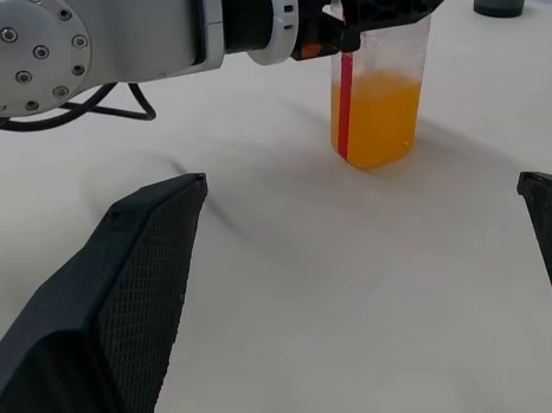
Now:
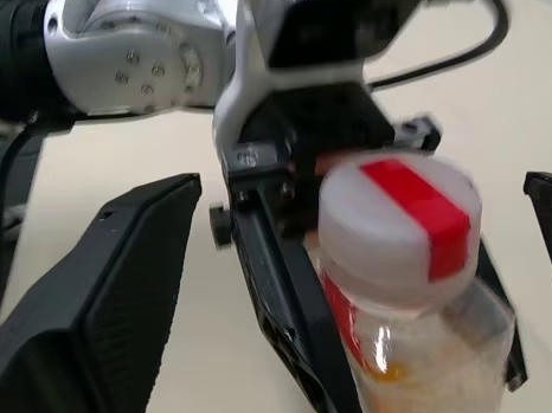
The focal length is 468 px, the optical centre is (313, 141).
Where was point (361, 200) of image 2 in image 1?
moved
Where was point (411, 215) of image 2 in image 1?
moved
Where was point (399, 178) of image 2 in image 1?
moved
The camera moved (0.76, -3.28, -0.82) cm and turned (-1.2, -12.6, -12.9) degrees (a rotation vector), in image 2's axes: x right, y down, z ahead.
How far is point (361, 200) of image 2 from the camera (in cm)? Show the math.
Same point in image 1: it moved, so can't triangulate
Depth by eye ≈ 10.0 cm
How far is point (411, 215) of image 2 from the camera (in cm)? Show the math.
Same point in image 1: it moved, so can't triangulate
Depth by eye ≈ 9.5 cm
